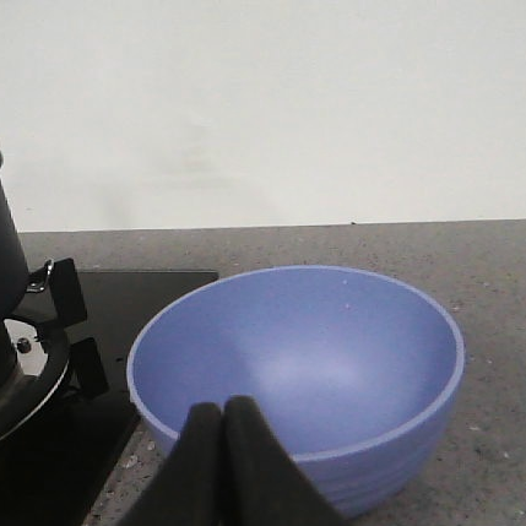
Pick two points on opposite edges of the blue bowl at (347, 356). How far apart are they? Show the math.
True size ≈ 14.8 cm
Edges: (150, 320), (446, 423)
Size in the image = √((446 − 150)² + (423 − 320)²) = 313 px
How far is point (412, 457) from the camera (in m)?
0.226
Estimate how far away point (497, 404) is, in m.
0.329
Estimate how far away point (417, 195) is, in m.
0.548
